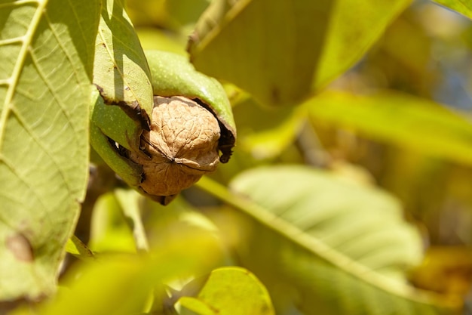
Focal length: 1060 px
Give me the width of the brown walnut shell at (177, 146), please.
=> 35 millimetres
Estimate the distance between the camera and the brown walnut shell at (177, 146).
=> 351 millimetres
